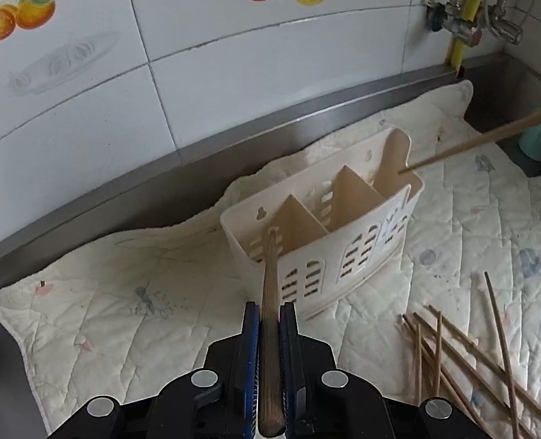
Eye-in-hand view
> How far from the camera would you say the quilted mat seen at (158, 311) is? A rough figure will do. Answer in a sentence.
It's 36 centimeters away.
> Check whether the distance from the camera to the white utensil caddy seen at (322, 250) is below 40 centimeters.
Yes
> So how far away from us is the point at (221, 353) in this picture? A rough figure will do. Tell me briefly.
Roughly 9 centimeters from the viewpoint.
> Let me know the depth of the chopstick seen at (269, 311). A rough figure will do. Tell me briefly.
Approximately 12 centimeters.
> Which is the far one, the point at (431, 422) or the point at (406, 193)? Answer in a sentence.
The more distant is the point at (406, 193).
> Could you tell me how far apart the chopstick seen at (269, 311) and the quilted mat seen at (158, 311) really are? A rough figure will do. Tell me briefly.
~28 centimeters
